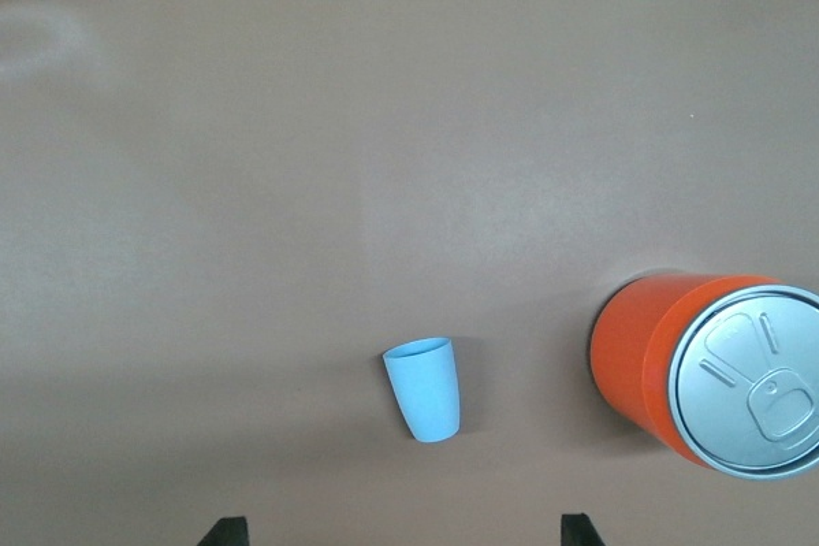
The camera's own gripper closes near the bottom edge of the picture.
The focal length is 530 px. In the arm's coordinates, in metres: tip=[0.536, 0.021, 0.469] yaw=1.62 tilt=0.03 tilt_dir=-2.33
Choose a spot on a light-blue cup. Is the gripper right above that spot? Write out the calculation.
Light-blue cup: at (420, 366)
Spot straight below the gripper: (435, 350)
Gap right in the picture ≈ -0.017 m
Gap up in the picture ≈ -0.016 m
Picture right, in the arm's axes = (cos(yaw), sin(yaw)) = (cos(1.62), sin(1.62)) = (-0.049, 0.999)
Picture up, in the arm's axes = (-sin(yaw), cos(yaw)) = (-0.999, -0.049)
Move = gap right · picture right + gap up · picture up = -0.017 · (-0.049, 0.999) + (-0.016) · (-0.999, -0.049) = (0.017, -0.016) m
Goal = tip + move = (0.536, 0.021) + (0.017, -0.016) = (0.553, 0.005) m
Distance to move = √(0.017² + (-0.016)²) = 0.023 m
Lined up (within 0.02 m)? 0.023 ≥ 0.02, so no
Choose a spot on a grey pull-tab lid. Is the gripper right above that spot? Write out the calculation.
Grey pull-tab lid: at (767, 375)
Spot straight below the gripper: (435, 350)
Gap right in the picture ≈ 0.280 m
Gap up in the picture ≈ -0.008 m
Picture right, in the arm's axes = (cos(yaw), sin(yaw)) = (cos(1.62), sin(1.62)) = (-0.049, 0.999)
Picture up, in the arm's axes = (-sin(yaw), cos(yaw)) = (-0.999, -0.049)
Move = gap right · picture right + gap up · picture up = 0.280 · (-0.049, 0.999) + (-0.008) · (-0.999, -0.049) = (-0.006, 0.280) m
Goal = tip + move = (0.536, 0.021) + (-0.006, 0.280) = (0.530, 0.301) m
Distance to move = √((-0.006)² + 0.280²) = 0.280 m
Lined up (within 0.02 m)? 0.280 ≥ 0.02, so no
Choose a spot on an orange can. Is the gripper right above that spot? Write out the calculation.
Orange can: at (740, 370)
Spot straight below the gripper: (435, 350)
Gap right in the picture ≈ 0.256 m
Gap up in the picture ≈ -0.003 m
Picture right, in the arm's axes = (cos(yaw), sin(yaw)) = (cos(1.62), sin(1.62)) = (-0.049, 0.999)
Picture up, in the arm's axes = (-sin(yaw), cos(yaw)) = (-0.999, -0.049)
Move = gap right · picture right + gap up · picture up = 0.256 · (-0.049, 0.999) + (-0.003) · (-0.999, -0.049) = (-0.010, 0.256) m
Goal = tip + move = (0.536, 0.021) + (-0.010, 0.256) = (0.526, 0.277) m
Distance to move = √((-0.010)² + 0.256²) = 0.256 m
Lined up (within 0.02 m)? 0.256 ≥ 0.02, so no
